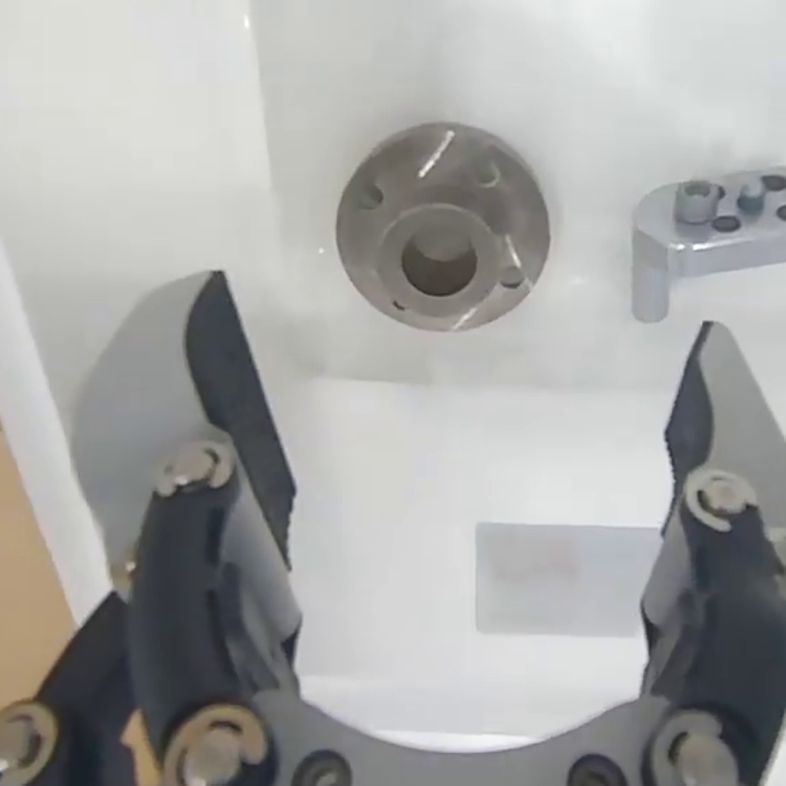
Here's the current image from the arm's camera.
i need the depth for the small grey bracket Around 151mm
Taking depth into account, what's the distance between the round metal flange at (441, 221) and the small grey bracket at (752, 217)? Around 72mm
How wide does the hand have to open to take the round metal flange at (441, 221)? Around 52mm
